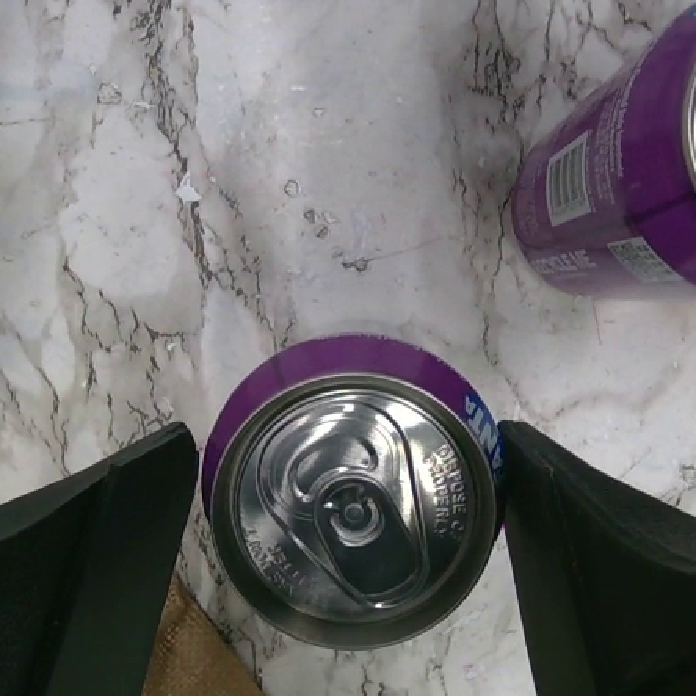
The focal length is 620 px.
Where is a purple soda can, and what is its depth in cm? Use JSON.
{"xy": [353, 461], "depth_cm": 11.4}
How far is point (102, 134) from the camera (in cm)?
21.8
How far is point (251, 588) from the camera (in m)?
0.117
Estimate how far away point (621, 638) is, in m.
0.074
